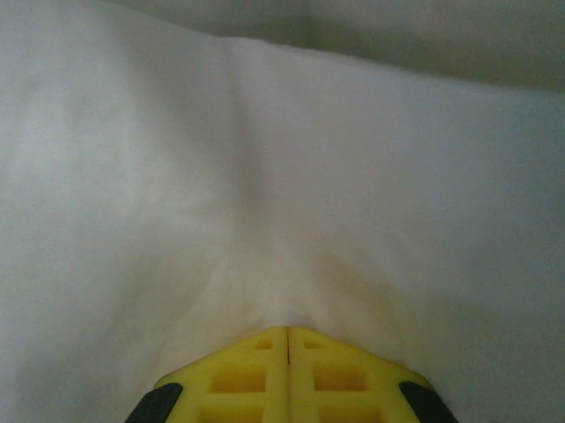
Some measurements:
range to the surface at x=294, y=373: 6.7cm
range to the surface at x=209, y=364: 7.0cm
range to the surface at x=372, y=368: 6.8cm
range to the surface at x=376, y=364: 6.9cm
range to the surface at x=242, y=381: 7.2cm
range to the surface at x=380, y=382: 6.3cm
line length the surface at x=380, y=382 to the surface at x=372, y=368: 0.5cm
